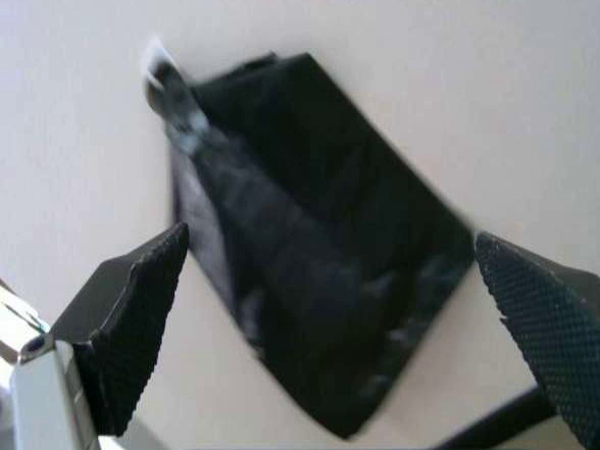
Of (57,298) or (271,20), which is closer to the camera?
(271,20)

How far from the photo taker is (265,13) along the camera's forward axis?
45.6cm

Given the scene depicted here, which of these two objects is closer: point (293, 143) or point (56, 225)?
point (293, 143)

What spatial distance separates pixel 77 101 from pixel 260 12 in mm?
349

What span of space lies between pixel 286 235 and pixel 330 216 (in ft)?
0.22

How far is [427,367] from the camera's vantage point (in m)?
0.60

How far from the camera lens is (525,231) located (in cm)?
48.5

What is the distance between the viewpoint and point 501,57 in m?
0.42

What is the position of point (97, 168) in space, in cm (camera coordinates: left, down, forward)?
(37.0, -7.7, 59.1)

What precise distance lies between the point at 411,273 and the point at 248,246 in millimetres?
248

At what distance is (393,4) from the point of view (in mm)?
426

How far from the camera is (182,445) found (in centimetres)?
81.2

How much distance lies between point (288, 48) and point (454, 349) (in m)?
0.46

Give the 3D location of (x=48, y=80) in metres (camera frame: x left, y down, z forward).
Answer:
(0.435, -0.188, 0.557)

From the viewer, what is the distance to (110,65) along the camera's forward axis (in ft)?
1.72

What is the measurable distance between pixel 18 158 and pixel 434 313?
2.563ft

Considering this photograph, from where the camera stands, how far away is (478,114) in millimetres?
449

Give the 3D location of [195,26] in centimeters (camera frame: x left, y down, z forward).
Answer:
(15.3, -21.7, 47.8)

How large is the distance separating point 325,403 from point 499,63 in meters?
0.43

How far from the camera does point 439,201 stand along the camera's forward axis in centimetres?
48.9

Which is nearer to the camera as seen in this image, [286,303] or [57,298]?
[286,303]
